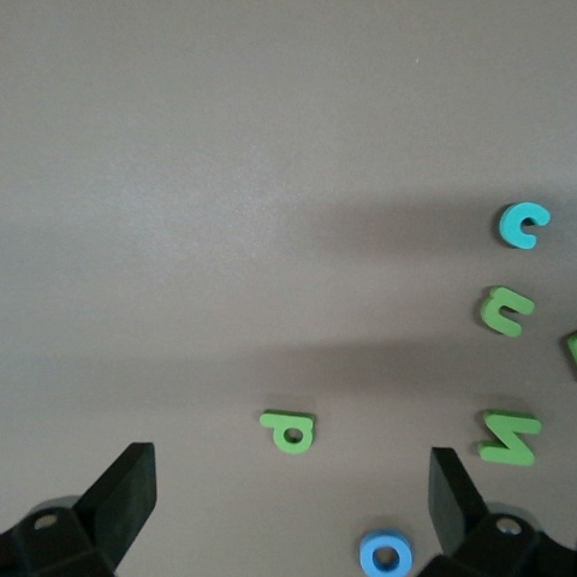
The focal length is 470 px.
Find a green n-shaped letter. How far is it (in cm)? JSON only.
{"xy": [506, 426], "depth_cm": 27.1}
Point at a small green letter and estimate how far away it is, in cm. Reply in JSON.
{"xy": [283, 421], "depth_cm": 28.1}
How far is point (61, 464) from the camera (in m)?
0.302
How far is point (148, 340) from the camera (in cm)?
28.5
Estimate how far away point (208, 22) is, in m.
0.254
